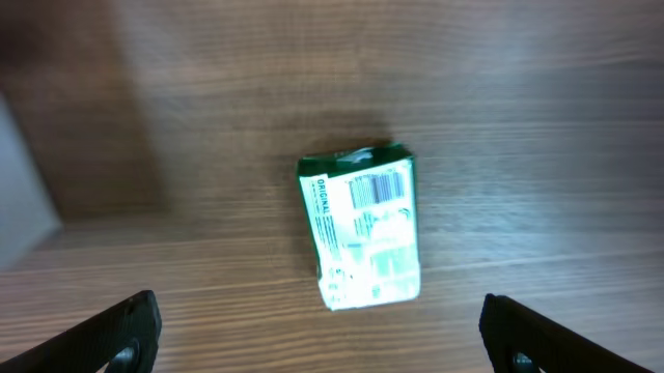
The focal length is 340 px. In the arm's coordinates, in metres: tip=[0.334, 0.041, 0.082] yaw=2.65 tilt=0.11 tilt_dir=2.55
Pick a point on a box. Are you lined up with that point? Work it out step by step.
Box: at (356, 182)
Where the gripper would land: (313, 200)
Error right in the picture ~ 0.019 m
Error up in the picture ~ 0.008 m
Picture right, in the arm's axes = (cos(yaw), sin(yaw)) = (cos(2.65), sin(2.65)) = (-0.882, 0.472)
Picture up, in the arm's axes = (-sin(yaw), cos(yaw)) = (-0.472, -0.882)
Move = error right * picture right + error up * picture up = 0.019 * (-0.882, 0.472) + 0.008 * (-0.472, -0.882) = (-0.021, 0.002) m
Goal = tip + move = (0.334, 0.041) + (-0.021, 0.002) = (0.313, 0.043) m
Distance to move = sqrt((-0.021)**2 + 0.002**2) = 0.021 m
Lined up (within 0.02 m)? 0.021 >= 0.02, so no
